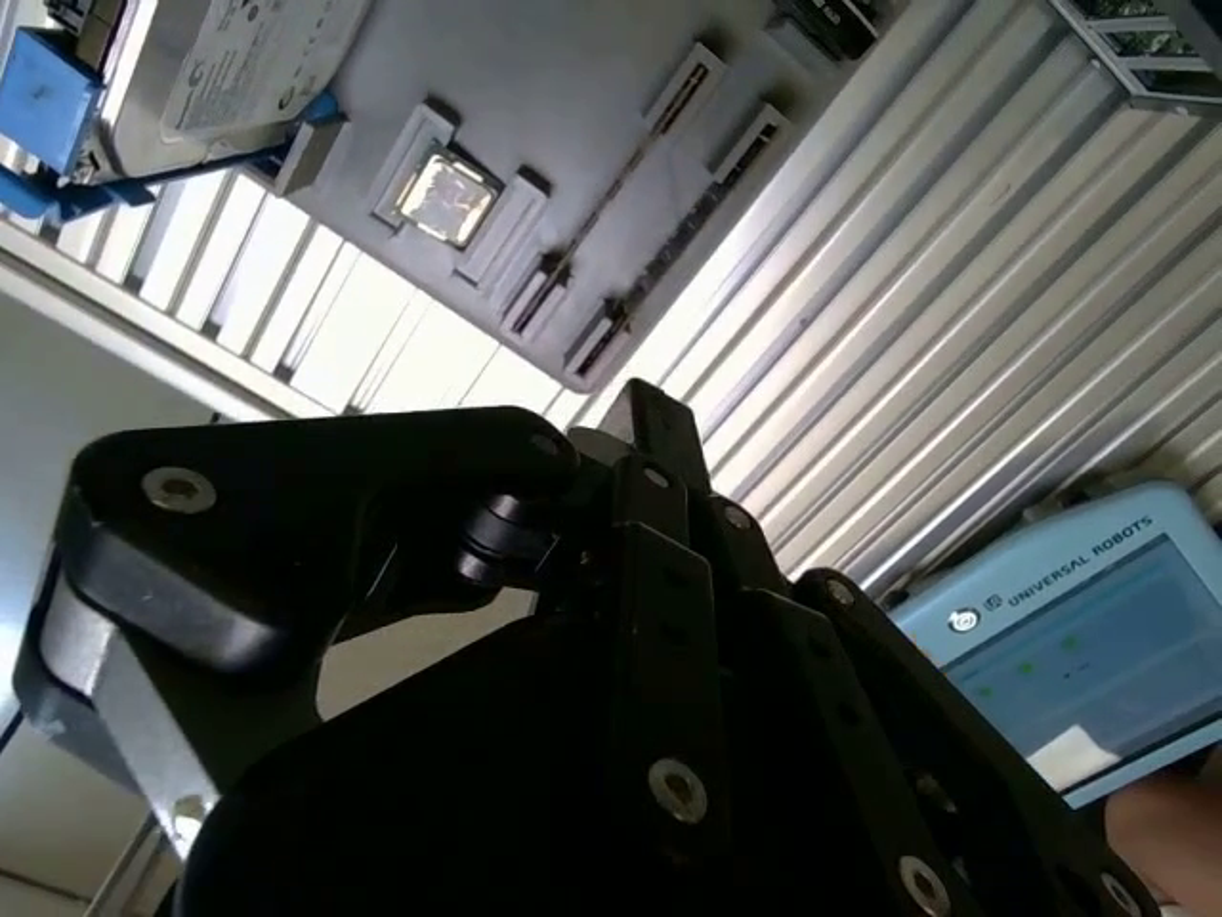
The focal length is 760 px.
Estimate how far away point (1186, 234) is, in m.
0.347
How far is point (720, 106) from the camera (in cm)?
31.6
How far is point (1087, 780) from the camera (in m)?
0.480
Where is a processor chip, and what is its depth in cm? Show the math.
Position in the image: (447, 199)
Opposite edges: (414, 176), (481, 220)
Size in pixels = √((481 − 414)² + (220 − 176)²) = 80 px
Real size ≈ 3.3 cm
Depth = focal length × real size / size in pixels = 760 × 3.3 / 80 = 31.4 cm
